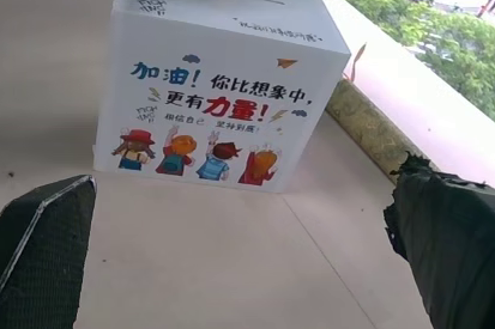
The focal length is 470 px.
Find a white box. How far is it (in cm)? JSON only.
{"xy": [225, 73], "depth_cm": 34.2}
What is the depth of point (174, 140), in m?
0.38
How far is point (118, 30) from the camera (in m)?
0.32
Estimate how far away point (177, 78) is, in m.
0.34
